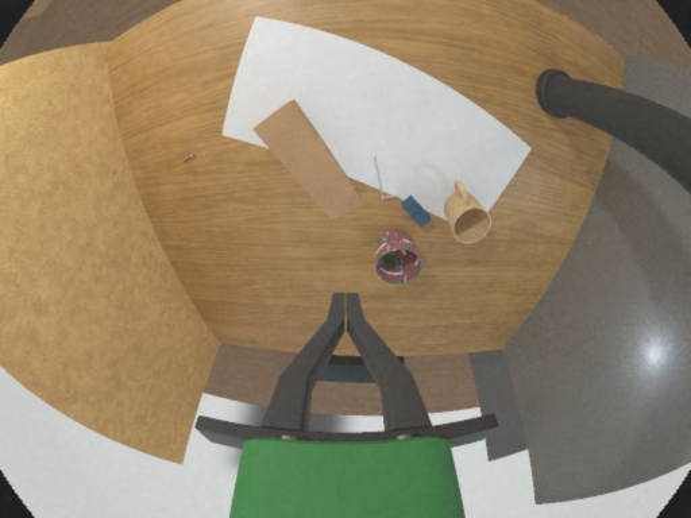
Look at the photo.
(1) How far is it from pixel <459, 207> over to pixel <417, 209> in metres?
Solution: 0.07
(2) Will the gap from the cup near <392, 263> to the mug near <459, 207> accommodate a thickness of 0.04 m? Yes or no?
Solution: Yes.
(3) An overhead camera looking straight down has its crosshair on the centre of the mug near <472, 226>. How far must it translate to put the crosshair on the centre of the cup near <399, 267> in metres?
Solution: 0.15
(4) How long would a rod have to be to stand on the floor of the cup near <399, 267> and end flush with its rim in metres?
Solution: 0.07
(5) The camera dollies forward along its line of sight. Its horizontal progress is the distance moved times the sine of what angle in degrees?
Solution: 40
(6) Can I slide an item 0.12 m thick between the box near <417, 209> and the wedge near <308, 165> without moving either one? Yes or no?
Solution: No.
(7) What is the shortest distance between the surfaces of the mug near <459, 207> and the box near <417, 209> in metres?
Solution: 0.03
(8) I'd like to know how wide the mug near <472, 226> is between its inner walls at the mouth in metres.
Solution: 0.07
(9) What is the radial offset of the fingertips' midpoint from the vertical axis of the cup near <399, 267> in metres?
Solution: 0.20
